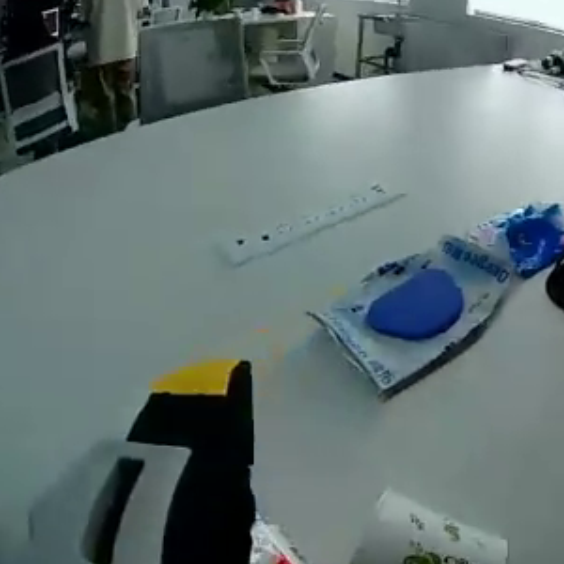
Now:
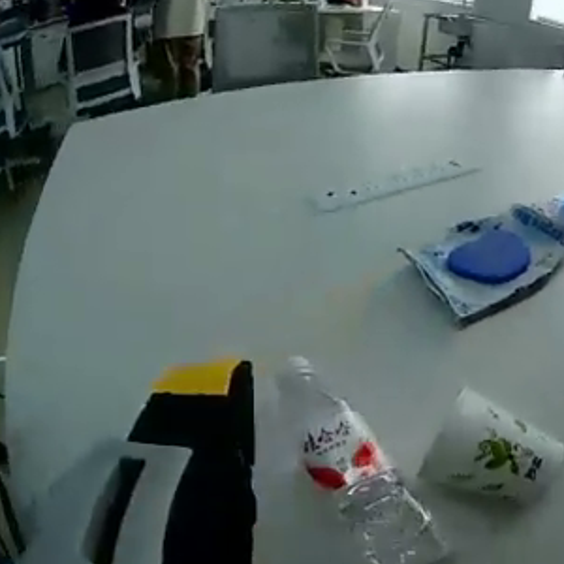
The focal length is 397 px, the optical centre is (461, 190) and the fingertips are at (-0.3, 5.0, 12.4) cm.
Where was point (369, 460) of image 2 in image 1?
out of view
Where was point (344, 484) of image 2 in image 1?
out of view
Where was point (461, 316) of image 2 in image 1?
[384, 388]
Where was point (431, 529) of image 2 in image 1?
out of view
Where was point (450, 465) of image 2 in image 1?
out of view
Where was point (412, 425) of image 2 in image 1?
[332, 529]
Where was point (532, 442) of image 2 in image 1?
[467, 551]
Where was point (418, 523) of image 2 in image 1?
out of view
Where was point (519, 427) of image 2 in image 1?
[450, 534]
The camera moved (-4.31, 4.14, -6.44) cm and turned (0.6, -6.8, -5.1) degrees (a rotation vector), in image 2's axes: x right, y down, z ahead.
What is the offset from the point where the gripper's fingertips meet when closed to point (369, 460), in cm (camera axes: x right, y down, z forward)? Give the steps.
Same point in image 1: out of view, so can't triangulate
Estimated depth ≈ 18.9 cm
Right of the camera ≈ -5.4 cm
Down from the camera ≈ 15.8 cm
Offset = (right, down, depth) − fingertips = (-5.4, 15.8, 18.9) − (-0.3, 5.0, 12.4) = (-5.1, 10.8, 6.5) cm
Would the fingertips close on that exact spot? no
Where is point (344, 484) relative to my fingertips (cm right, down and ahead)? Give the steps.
Same point in image 1: out of view, so can't triangulate
Estimated depth ≈ 17.2 cm
Right of the camera ≈ -6.6 cm
Down from the camera ≈ 16.6 cm
Offset = (right, down, depth) − fingertips = (-6.6, 16.6, 17.2) − (-0.3, 5.0, 12.4) = (-6.3, 11.6, 4.8) cm
Would the fingertips close on that exact spot? no
